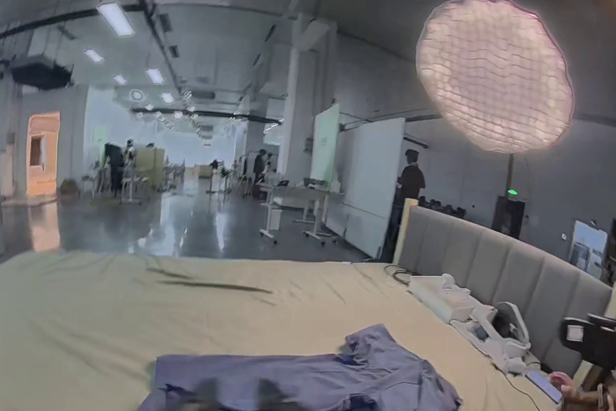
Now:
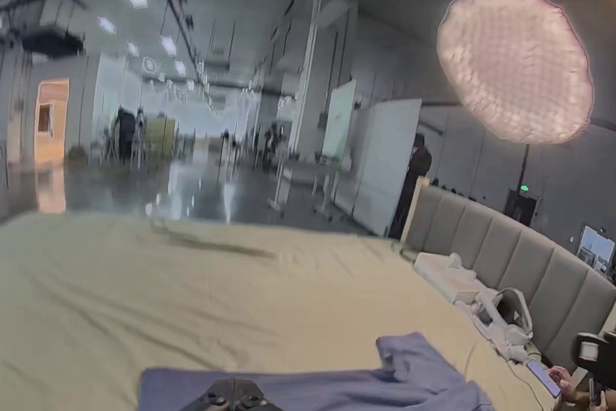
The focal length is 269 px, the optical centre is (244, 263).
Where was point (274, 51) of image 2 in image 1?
[258, 78]
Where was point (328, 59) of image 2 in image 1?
[310, 82]
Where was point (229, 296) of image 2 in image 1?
[227, 336]
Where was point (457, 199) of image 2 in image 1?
[445, 218]
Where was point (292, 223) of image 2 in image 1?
[284, 254]
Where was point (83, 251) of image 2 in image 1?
[81, 294]
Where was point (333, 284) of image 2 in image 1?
[328, 316]
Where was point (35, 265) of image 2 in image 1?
[34, 309]
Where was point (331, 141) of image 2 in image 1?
[319, 165]
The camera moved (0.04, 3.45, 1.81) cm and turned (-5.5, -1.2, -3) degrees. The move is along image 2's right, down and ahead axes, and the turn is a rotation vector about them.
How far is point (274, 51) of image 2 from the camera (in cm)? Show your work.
Same point in image 1: (258, 78)
Lens distortion: too large to triangulate
Estimated depth ≈ 552.7 cm
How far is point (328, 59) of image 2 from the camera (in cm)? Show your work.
Same point in image 1: (310, 82)
Lens distortion: too large to triangulate
Estimated depth ≈ 479.9 cm
